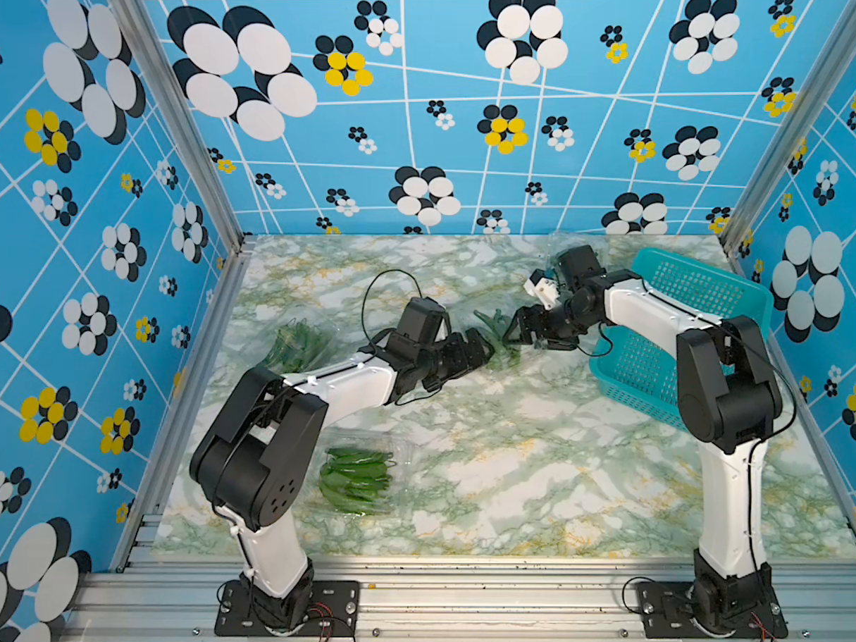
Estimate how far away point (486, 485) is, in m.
0.869
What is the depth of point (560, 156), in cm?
110.3
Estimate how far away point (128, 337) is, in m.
0.879
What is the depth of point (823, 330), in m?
0.969
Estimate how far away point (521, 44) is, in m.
0.916
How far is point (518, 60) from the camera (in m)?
0.942
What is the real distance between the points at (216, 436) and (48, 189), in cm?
47.1
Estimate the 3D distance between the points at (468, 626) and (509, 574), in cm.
10.1
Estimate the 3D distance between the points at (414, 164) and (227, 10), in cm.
43.6
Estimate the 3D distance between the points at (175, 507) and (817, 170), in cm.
129.2
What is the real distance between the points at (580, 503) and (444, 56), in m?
0.808
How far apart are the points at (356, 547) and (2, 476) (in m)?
0.471
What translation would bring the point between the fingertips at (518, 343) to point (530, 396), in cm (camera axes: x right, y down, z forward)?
2.0, 9.7, -2.0
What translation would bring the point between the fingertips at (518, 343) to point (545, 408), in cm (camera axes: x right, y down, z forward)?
4.5, 11.7, -3.2
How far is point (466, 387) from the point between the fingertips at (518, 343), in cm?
13.1
